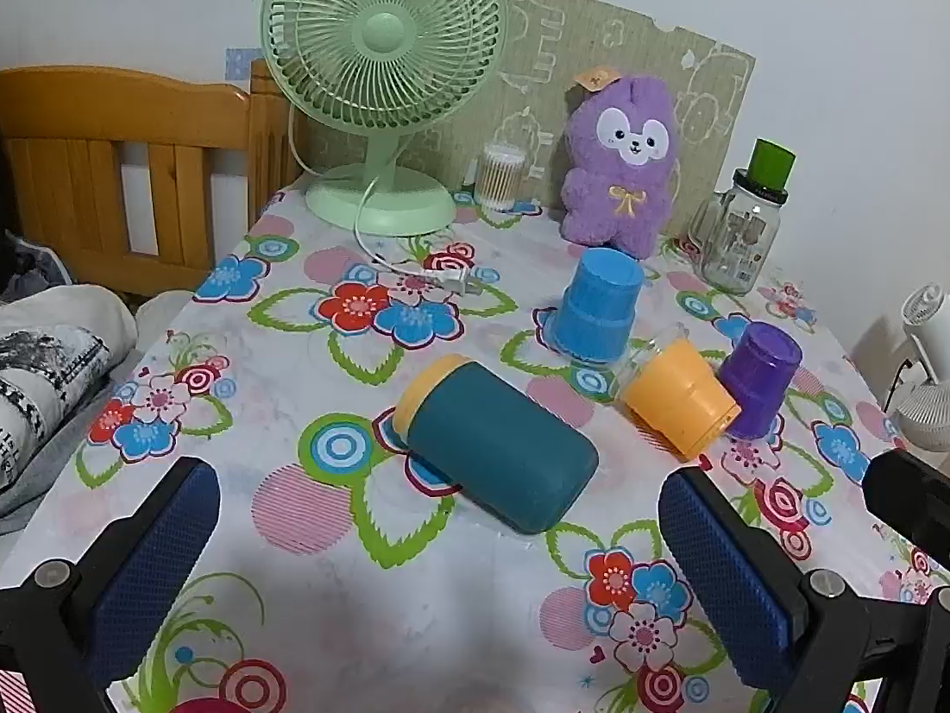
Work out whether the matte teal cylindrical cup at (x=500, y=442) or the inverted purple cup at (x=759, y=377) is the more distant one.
the inverted purple cup

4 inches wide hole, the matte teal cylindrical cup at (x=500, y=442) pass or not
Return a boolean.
true

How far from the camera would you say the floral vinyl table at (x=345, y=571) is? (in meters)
0.245 meters

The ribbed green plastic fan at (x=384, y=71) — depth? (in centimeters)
42.2 centimeters

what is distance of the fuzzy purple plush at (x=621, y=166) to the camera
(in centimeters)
56.4 centimeters

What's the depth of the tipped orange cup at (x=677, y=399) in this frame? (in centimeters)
33.0 centimeters

